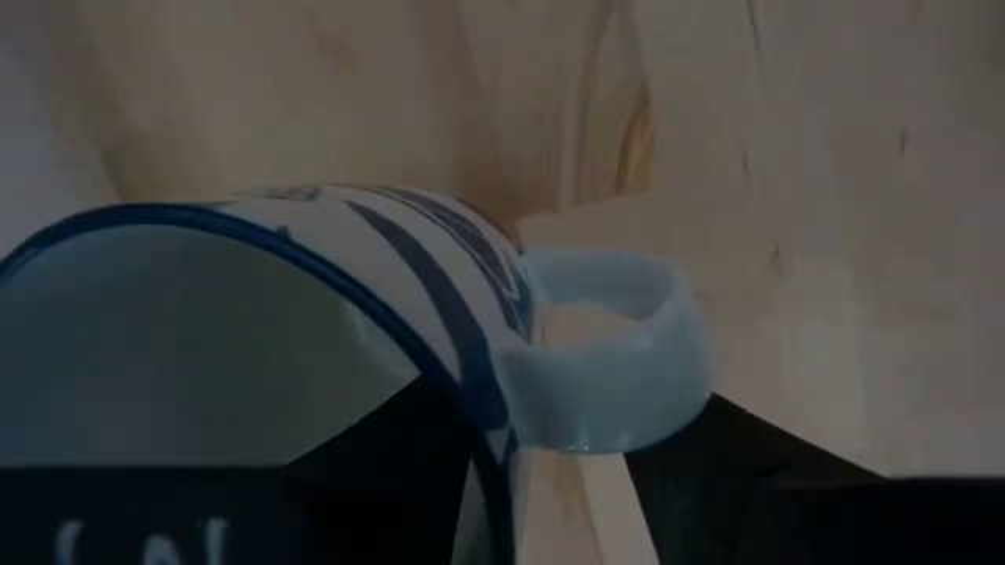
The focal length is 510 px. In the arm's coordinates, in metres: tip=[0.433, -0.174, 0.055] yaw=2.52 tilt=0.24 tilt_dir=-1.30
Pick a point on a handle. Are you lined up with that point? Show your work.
Handle: pixel (605, 394)
Going straight down, the gripper lands at: (553, 376)
Offset right in the picture ≈ 0.012 m
Offset up in the picture ≈ 0.006 m (as if seen from straight overhead; perspective puts the point's pixel below the landing spot)
Picture right, in the arm's axes = (cos(yaw), sin(yaw)) = (cos(2.52), sin(2.52)) = (-0.813, 0.582)
Picture up, in the arm's axes = (-sin(yaw), cos(yaw)) = (-0.582, -0.813)
Move = offset right * picture right + offset up * picture up = 0.012 * (-0.813, 0.582) + 0.006 * (-0.582, -0.813) = (-0.013, 0.002) m
Goal = tip + move = (0.433, -0.174) + (-0.013, 0.002) = (0.420, -0.172) m
Length of the move = sqrt((-0.013)^2 + 0.002^2) = 0.013 m
Lined up (within 0.02 m)? 0.013 < 0.02, so yes
